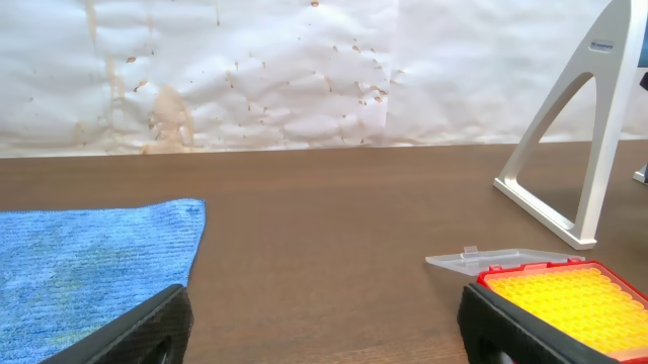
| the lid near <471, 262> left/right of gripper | Right |
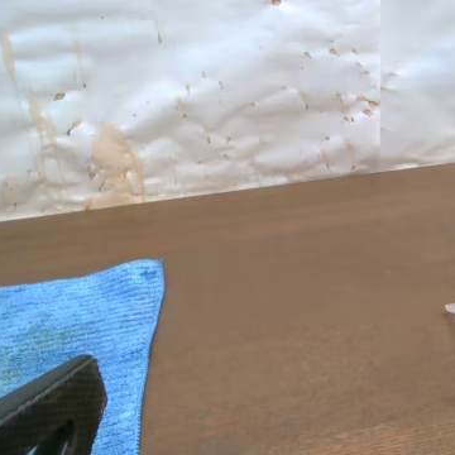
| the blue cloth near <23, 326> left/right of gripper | Left |
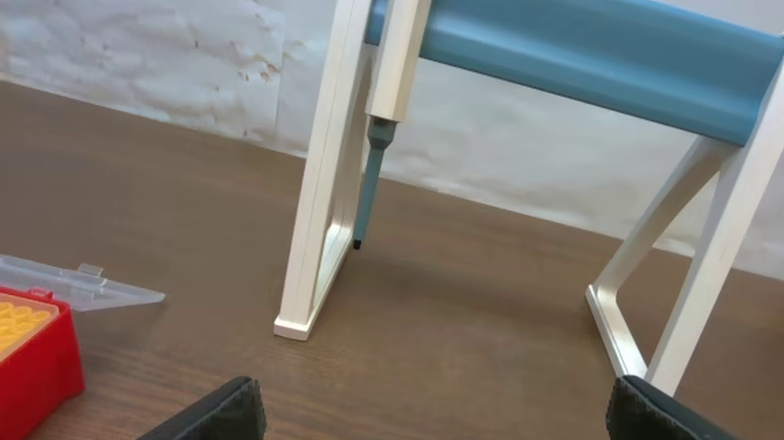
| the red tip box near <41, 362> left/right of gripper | Left |
